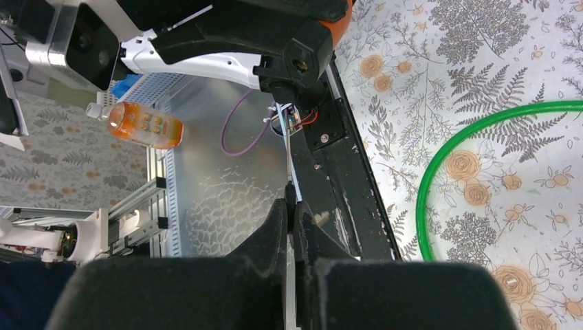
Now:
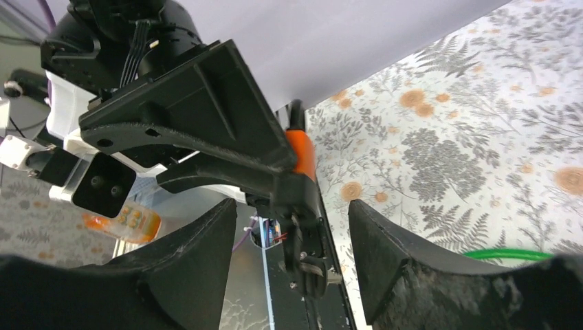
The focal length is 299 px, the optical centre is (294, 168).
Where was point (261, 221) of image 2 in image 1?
[280, 109]
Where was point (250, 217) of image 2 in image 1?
[268, 108]
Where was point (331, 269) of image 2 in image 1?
[354, 147]
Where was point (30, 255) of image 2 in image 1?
[80, 175]
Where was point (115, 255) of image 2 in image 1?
[149, 165]
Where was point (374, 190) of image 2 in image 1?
[396, 60]
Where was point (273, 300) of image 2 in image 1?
[299, 182]
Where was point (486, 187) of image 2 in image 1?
[528, 37]
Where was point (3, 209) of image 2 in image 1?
[42, 136]
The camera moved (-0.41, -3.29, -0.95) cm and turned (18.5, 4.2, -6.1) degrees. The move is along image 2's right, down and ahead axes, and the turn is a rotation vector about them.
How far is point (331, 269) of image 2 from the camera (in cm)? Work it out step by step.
Match in image 1: (354, 147)
Lens distortion: small
Without the rotation = (354, 147) rotated by (-18.5, -4.2, 6.1) degrees = (330, 250)
Parallax in y = 250 - 269 = -19 px
Pixels from centre = 250 - 168 = 82 px
Depth = (focal length · move down - pixels from centre · move ahead) / parallax = (299 · (-3.29) - 82 · (-0.95)) / (-19) = (-983.71 - (-77.9)) / (-19) = -905.81 / (-19) = 47.7 cm
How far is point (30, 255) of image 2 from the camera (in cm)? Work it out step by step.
Match in image 1: (80, 175)
Lens distortion: small
Without the rotation = (80, 175) rotated by (-18.5, -4.2, 6.1) degrees = (28, 252)
Parallax in y = 252 - 255 = -3 px, too small to triangulate
Depth ≈ 166.7 cm
